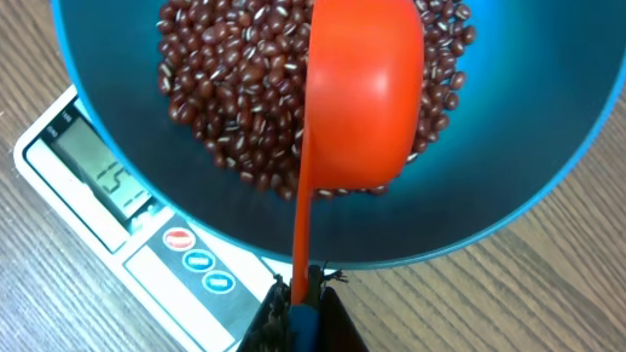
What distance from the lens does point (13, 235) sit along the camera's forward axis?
207mm

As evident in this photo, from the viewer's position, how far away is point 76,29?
0.109 metres

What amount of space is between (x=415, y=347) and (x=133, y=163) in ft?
0.597

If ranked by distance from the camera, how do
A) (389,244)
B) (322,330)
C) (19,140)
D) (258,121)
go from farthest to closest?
(19,140) > (258,121) > (389,244) > (322,330)

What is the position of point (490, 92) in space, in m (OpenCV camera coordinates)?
(0.072, -0.034, 0.157)

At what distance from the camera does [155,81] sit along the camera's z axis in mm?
143

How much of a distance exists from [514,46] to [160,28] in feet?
0.450

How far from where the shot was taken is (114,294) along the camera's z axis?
21.1 centimetres

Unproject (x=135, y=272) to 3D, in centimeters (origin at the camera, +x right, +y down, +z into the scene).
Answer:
(-8.7, 4.8, 19.5)

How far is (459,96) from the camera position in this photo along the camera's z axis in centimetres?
16.7

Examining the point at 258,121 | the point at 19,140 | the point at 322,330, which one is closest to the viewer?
the point at 322,330

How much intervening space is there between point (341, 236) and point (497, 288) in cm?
13.8

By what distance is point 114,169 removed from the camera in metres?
0.189

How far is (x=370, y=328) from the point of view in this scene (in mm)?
217

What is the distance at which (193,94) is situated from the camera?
0.482 feet

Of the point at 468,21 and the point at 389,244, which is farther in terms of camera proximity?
the point at 468,21

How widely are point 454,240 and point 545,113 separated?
0.183 ft

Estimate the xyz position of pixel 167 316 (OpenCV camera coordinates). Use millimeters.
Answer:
(-73, 70, 198)

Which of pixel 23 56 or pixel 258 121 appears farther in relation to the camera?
pixel 23 56

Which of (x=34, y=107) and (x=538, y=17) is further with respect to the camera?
(x=34, y=107)

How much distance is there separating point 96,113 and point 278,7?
0.080 m

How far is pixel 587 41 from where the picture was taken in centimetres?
12.0
